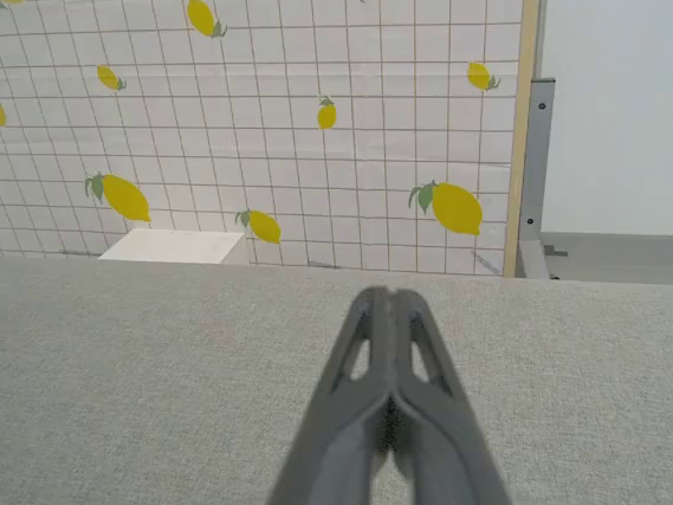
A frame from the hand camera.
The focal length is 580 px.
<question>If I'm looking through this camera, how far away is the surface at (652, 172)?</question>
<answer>100.2 centimetres</answer>
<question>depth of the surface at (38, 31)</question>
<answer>96.1 centimetres</answer>
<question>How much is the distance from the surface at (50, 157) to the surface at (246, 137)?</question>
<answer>38.4 centimetres</answer>
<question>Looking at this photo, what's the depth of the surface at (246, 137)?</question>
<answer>96.9 centimetres</answer>
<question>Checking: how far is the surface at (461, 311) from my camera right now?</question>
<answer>40.5 centimetres</answer>
